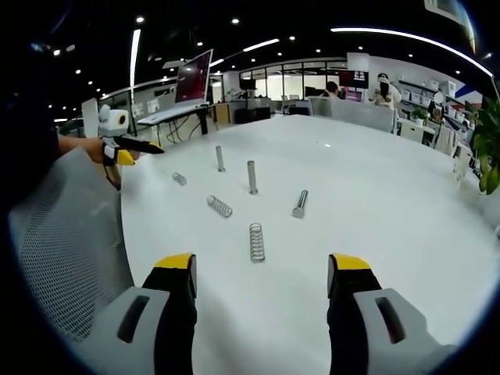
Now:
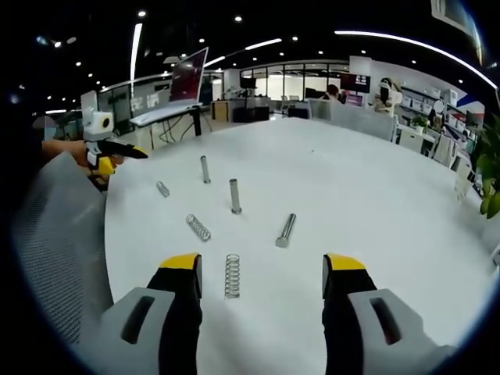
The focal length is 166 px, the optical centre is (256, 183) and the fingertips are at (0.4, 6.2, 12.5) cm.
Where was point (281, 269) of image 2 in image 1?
[300, 235]
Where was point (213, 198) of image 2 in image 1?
[229, 183]
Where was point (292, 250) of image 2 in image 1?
[307, 221]
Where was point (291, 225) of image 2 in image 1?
[305, 199]
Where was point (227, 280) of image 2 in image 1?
[252, 245]
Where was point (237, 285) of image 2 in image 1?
[262, 250]
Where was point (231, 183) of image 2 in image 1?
[249, 164]
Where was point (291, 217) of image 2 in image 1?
[303, 193]
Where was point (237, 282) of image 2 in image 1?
[262, 248]
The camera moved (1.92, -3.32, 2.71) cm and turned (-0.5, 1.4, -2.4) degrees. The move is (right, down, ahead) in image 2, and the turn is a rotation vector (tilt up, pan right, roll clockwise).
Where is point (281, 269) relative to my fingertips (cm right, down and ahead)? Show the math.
Match in image 1: (300, 235)
Lens distortion: too large to triangulate
Depth: about 17.2 cm
Right of the camera: about 2.9 cm
Down from the camera: about 9.9 cm
Offset = (right, down, depth) - fingertips = (2.9, 9.9, 17.2) - (0.4, 6.2, 12.5) = (2.5, 3.7, 4.7) cm
Between the fingers? no
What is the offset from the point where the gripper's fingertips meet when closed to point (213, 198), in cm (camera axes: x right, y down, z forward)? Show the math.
Match in image 1: (229, 183)
Lens distortion: small
Without the rotation = (229, 183) rotated by (0.5, -1.4, 2.4) degrees = (225, 180)
Shift in y = 180 - 198 = -18 px
Pixels from centre = 180 - 183 = -3 px
Depth = (focal length * move down - pixels from centre * move ahead) / shift = (166 * (-3.32) - (-3) * 2.71) / (-18) = (-551.12 - (-8.13)) / (-18) = -542.99 / (-18) = 30.2 cm
Right of the camera: about -8.1 cm
Down from the camera: about 2.8 cm
Offset = (right, down, depth) - fingertips = (-8.1, 2.8, 30.2) - (0.4, 6.2, 12.5) = (-8.5, -3.4, 17.7) cm
Between the fingers? no
